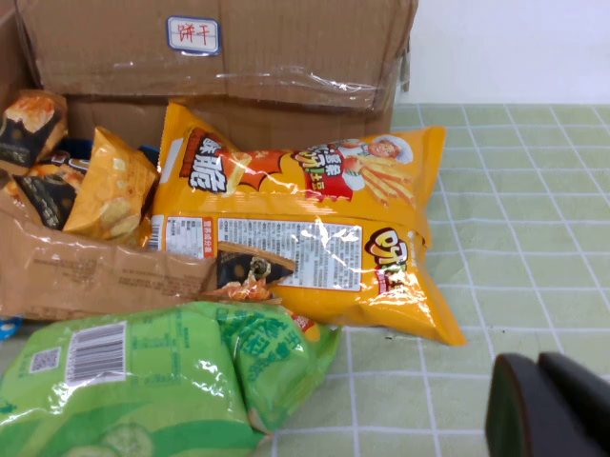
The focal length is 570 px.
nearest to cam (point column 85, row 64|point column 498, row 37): point column 85, row 64
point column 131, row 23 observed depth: 421 mm
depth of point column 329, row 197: 399 mm
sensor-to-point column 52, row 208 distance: 394 mm
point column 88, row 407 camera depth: 274 mm
